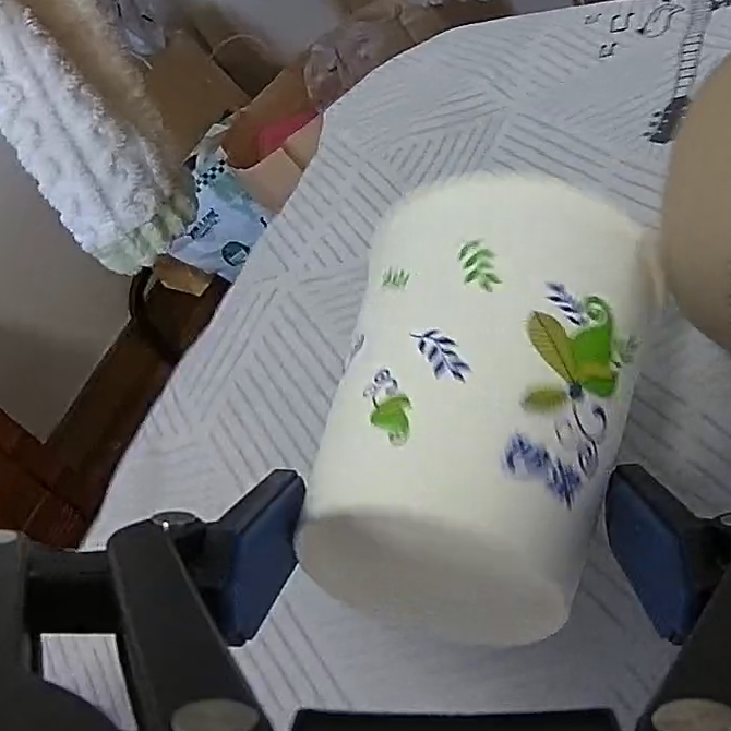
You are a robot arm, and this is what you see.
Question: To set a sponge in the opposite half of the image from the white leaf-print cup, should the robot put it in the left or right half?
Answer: Left

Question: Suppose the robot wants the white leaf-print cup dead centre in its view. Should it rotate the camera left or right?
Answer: Right

